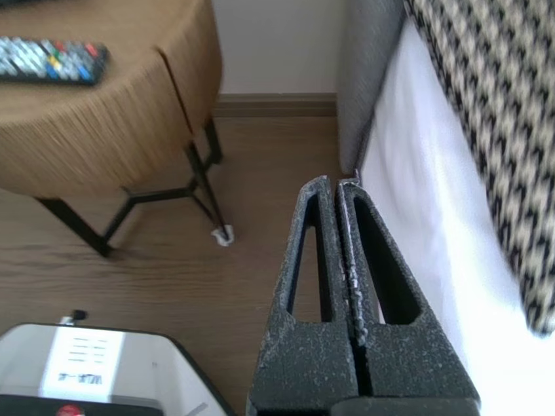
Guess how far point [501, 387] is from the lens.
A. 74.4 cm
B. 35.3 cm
B. 35.3 cm
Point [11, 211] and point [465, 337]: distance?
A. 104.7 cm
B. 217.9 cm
A. 104.7 cm
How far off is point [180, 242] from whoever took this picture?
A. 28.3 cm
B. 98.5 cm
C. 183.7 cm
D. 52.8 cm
B. 98.5 cm
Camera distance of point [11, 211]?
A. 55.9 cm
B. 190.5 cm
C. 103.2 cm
C. 103.2 cm
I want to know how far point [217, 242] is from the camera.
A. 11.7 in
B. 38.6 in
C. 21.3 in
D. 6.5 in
B. 38.6 in
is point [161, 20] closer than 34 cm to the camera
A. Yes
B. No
B. No
